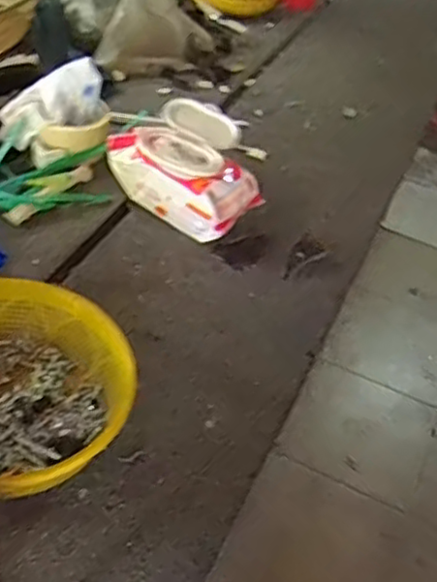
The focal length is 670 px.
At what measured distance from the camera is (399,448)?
2090 mm

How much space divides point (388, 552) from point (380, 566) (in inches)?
2.09

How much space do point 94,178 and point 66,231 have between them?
11.7 centimetres

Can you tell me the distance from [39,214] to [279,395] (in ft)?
1.090

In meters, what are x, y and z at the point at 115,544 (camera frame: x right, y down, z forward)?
(-0.075, 0.186, 0.467)

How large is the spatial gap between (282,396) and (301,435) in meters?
1.421

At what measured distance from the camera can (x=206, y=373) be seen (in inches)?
24.32

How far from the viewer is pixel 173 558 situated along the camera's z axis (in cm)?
46.8

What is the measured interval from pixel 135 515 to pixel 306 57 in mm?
947

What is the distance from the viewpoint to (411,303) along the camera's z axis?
2.746m

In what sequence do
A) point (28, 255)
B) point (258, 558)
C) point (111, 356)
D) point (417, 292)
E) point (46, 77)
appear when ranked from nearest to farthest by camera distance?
point (111, 356) < point (28, 255) < point (46, 77) < point (258, 558) < point (417, 292)

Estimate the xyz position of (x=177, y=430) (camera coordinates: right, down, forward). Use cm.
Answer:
(-3.5, 11.9, 55.8)

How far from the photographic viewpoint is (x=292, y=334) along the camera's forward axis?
0.679 m

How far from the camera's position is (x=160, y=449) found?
54.0cm

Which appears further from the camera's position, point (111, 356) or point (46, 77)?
point (46, 77)

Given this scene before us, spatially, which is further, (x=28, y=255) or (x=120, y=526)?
(x=28, y=255)

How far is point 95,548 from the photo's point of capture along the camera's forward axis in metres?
0.461

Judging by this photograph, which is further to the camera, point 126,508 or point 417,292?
point 417,292

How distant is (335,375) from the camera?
2.227 meters

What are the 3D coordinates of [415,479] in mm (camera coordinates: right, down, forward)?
(592, 575, 2034)

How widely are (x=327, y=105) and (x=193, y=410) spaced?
27.52 inches

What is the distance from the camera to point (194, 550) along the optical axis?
1.559ft

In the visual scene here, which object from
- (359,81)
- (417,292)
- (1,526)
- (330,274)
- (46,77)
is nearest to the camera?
(1,526)
